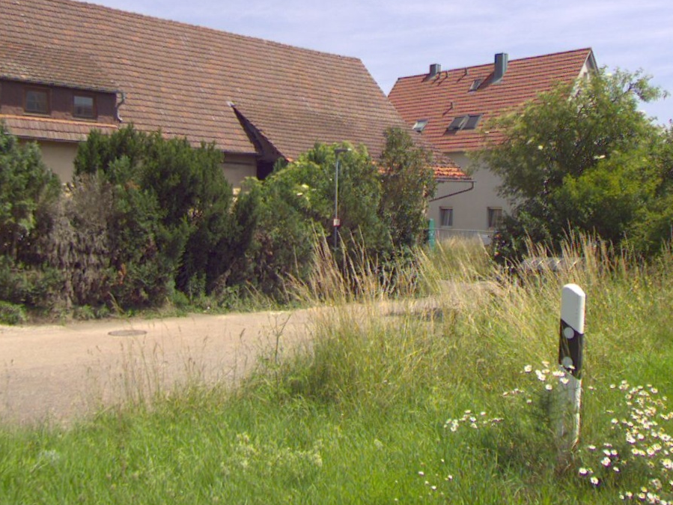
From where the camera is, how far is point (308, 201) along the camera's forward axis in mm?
19967

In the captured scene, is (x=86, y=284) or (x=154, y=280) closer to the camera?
(x=86, y=284)

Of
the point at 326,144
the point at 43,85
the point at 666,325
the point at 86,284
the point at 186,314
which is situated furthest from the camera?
the point at 326,144

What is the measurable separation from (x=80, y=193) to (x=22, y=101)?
8533mm

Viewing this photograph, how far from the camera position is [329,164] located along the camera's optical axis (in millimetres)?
25051

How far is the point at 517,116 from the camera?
690 inches

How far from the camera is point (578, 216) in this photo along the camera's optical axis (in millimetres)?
16013

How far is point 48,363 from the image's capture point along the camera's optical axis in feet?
36.3

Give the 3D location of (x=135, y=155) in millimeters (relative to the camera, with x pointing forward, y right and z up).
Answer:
(17539, -4851, 2256)

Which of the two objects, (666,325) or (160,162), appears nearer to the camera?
(666,325)

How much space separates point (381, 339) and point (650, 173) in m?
11.3

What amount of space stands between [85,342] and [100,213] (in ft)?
12.6

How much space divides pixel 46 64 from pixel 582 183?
17985mm

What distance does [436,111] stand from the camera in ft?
162

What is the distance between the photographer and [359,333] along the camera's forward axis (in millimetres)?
6445

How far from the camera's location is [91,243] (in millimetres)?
15894

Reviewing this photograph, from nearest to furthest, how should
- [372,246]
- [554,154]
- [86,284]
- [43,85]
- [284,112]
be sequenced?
[86,284]
[554,154]
[372,246]
[43,85]
[284,112]

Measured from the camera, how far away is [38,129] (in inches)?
911

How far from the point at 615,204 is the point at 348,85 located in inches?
932

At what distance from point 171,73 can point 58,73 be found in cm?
585

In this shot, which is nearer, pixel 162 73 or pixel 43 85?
pixel 43 85

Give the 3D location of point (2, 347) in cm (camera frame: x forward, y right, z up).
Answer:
(1253, -579, -159)

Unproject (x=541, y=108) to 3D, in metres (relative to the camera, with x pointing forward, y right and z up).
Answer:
(17.33, 4.65, 3.18)
